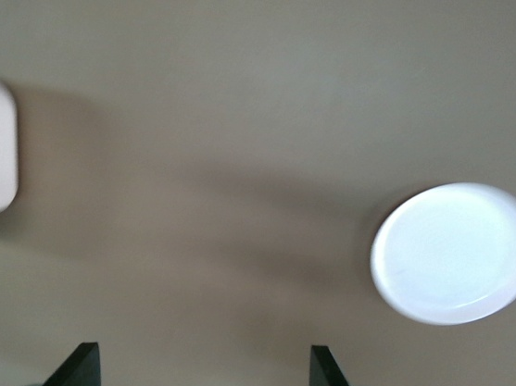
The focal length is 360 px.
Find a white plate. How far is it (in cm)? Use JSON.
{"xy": [448, 258], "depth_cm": 46.2}
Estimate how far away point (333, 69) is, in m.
0.44
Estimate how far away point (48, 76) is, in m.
0.51
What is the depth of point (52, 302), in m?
0.61
